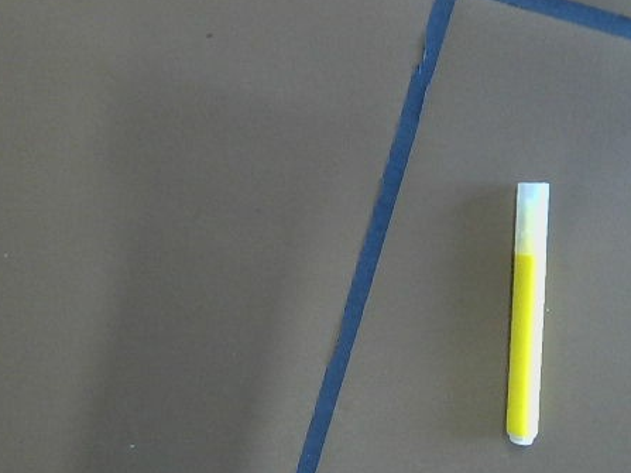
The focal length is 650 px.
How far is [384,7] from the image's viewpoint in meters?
0.328

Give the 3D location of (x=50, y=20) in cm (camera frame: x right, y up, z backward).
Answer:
(-13.5, 11.1, -34.7)

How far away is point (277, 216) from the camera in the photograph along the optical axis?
1.117ft

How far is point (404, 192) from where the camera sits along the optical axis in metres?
0.333

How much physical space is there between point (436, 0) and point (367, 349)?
18.1 cm

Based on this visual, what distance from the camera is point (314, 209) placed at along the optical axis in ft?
1.109

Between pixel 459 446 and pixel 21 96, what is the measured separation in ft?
0.957

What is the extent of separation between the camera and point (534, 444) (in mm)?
332

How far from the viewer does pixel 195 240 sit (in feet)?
1.134

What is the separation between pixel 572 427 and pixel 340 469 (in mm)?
124

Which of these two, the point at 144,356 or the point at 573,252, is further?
the point at 144,356

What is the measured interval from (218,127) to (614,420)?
0.837 ft

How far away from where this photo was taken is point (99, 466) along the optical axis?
35.8 centimetres

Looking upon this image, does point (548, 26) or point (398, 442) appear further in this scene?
point (398, 442)

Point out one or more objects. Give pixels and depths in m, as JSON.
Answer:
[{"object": "yellow marker pen", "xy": [525, 352], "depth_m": 0.324}]

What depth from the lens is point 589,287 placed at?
0.325 m

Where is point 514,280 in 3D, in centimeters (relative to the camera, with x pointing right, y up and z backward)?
(10.1, -2.2, -32.4)
